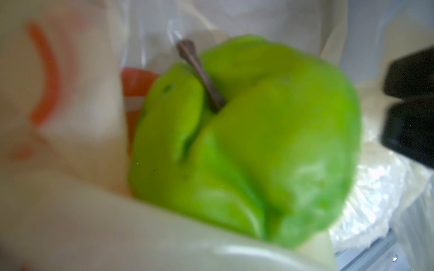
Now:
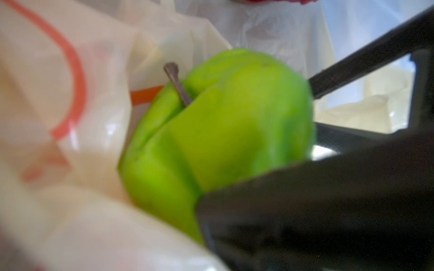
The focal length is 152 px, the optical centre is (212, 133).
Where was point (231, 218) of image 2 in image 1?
moved
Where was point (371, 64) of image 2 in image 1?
moved
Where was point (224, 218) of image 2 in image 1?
moved
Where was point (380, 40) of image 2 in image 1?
moved
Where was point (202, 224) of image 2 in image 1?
moved
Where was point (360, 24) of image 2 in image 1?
out of view
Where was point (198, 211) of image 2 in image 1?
moved
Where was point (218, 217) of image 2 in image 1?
moved
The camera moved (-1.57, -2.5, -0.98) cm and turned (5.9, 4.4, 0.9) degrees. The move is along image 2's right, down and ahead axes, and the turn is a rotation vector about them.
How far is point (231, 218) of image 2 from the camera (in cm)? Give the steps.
Match in image 1: it moved, so can't triangulate
Depth ~ 5.0 cm
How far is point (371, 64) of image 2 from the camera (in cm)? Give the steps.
Match in image 1: it moved, so can't triangulate
Depth ~ 6.7 cm
